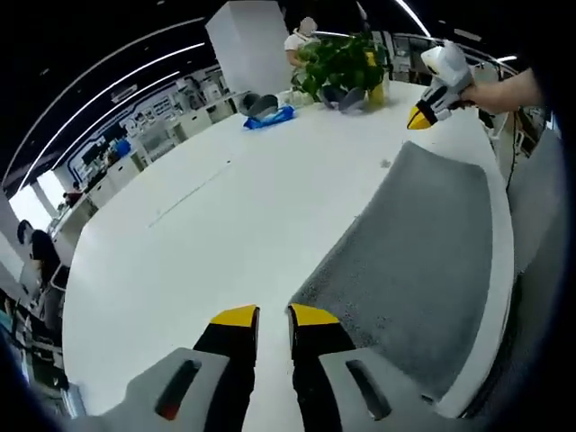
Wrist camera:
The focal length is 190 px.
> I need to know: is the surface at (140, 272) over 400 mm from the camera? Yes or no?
No
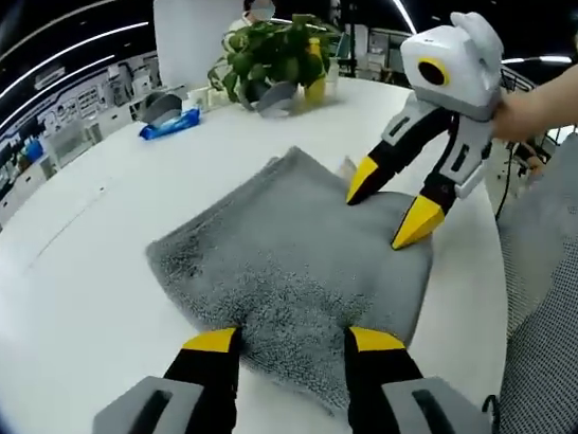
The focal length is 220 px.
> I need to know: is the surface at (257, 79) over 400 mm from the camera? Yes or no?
Yes
